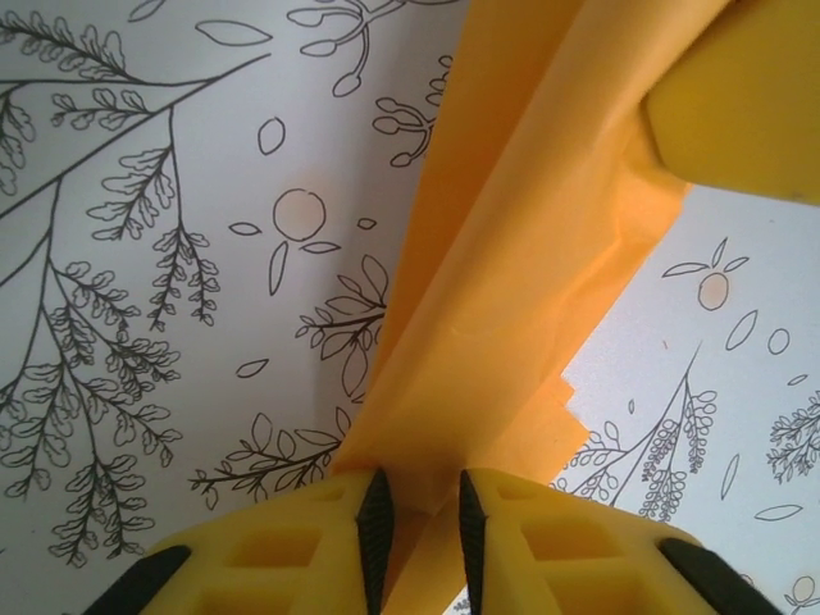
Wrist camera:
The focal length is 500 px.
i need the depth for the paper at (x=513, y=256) Approximately 78 mm.
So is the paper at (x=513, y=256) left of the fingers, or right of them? Right.
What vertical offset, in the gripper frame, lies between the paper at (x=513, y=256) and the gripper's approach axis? Up 45 mm.
